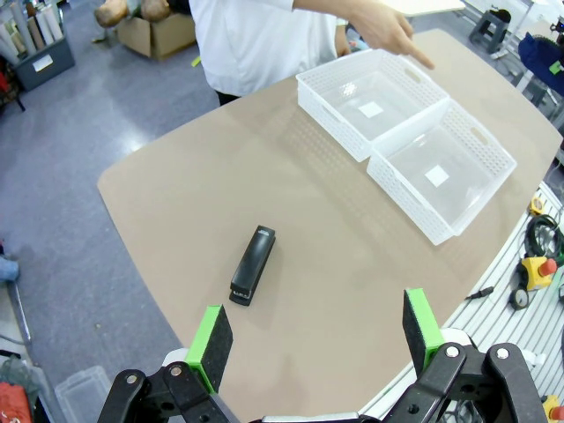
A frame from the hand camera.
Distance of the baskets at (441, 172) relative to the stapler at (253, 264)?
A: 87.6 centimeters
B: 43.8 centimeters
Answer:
B
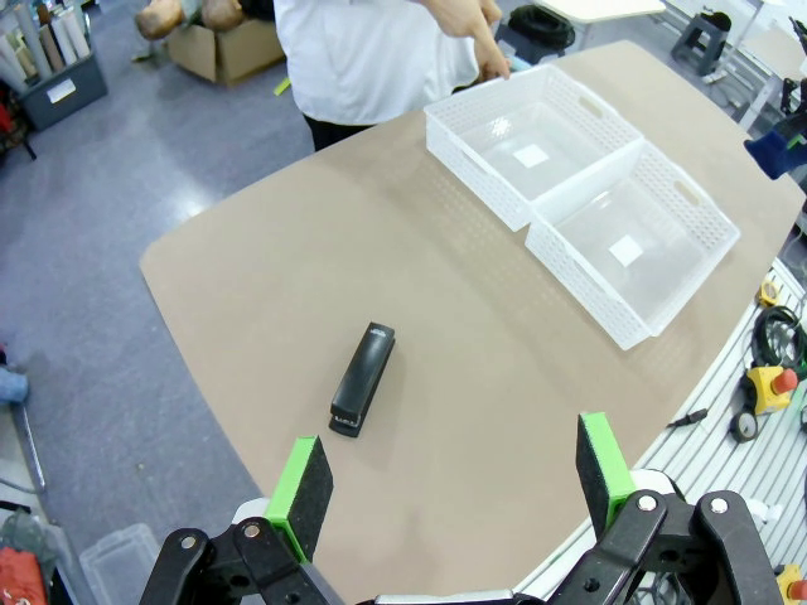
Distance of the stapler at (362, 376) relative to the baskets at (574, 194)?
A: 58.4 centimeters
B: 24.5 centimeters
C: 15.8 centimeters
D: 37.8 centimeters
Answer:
D
